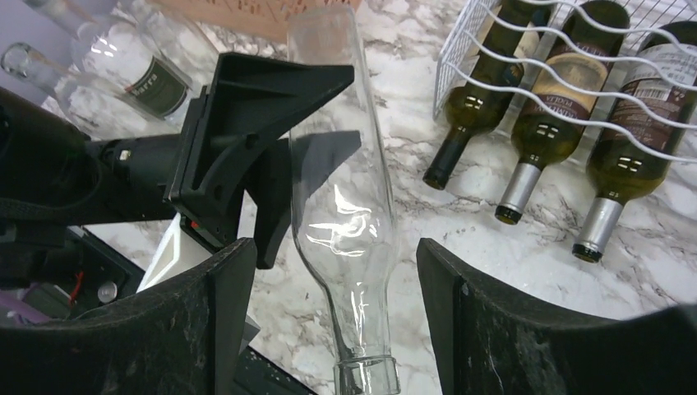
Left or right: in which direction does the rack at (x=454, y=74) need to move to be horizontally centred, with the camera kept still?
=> left
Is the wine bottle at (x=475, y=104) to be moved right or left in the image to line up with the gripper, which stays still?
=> left
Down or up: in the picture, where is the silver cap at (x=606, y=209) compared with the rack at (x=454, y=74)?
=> down
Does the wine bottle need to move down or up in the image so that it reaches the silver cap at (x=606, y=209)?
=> down
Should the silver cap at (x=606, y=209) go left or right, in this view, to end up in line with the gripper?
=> left
